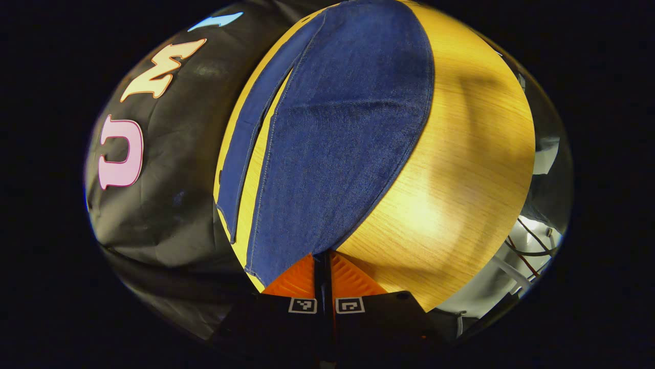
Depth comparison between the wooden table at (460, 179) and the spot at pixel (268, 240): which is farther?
The spot at pixel (268, 240)
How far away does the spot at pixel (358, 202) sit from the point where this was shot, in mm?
122 millimetres
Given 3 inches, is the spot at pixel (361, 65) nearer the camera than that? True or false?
False
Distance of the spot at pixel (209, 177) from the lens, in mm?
600 millimetres
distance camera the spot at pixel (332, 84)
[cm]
14.5 centimetres
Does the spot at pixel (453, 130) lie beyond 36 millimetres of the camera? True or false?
True
